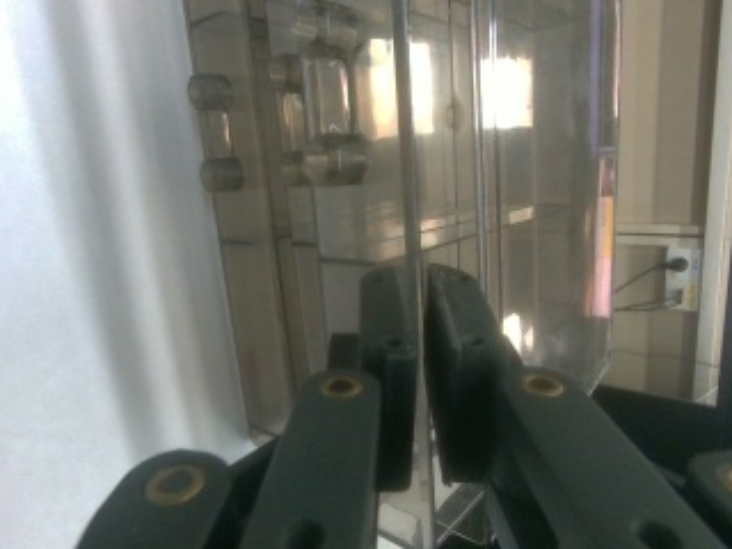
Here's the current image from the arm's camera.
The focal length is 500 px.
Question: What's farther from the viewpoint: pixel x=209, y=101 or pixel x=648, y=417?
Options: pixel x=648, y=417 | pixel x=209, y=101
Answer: pixel x=648, y=417

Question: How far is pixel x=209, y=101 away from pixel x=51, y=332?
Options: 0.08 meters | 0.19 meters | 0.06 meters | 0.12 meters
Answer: 0.08 meters

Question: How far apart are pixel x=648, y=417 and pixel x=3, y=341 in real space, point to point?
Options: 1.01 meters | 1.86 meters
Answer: 1.01 meters

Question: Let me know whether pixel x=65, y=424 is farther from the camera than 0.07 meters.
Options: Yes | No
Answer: Yes

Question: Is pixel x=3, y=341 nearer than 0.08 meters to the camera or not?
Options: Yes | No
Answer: No

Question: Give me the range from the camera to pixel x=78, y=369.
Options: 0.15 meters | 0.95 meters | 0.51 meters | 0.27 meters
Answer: 0.15 meters

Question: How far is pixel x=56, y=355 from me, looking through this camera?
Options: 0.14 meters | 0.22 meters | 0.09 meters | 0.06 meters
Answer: 0.14 meters

